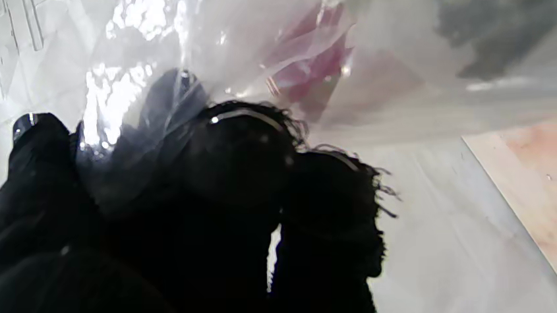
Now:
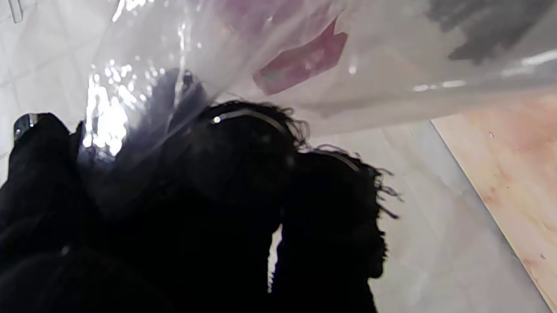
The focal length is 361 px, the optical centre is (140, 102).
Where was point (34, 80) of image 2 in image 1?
[54, 109]
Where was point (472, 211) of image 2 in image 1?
[525, 256]
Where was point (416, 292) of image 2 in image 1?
out of view
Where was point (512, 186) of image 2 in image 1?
out of view
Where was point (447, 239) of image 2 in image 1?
[499, 287]
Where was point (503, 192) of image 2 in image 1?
out of view
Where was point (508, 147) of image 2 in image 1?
out of view
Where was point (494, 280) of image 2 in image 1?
out of view
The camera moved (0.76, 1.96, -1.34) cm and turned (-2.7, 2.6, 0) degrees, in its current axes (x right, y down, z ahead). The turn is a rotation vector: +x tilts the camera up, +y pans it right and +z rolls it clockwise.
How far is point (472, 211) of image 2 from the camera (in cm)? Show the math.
Match in image 1: (525, 256)
Lens distortion: too large to triangulate
Depth ≈ 42.2 cm
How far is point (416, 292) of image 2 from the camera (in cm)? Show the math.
Match in image 1: out of view, so can't triangulate
Depth ≈ 42.0 cm
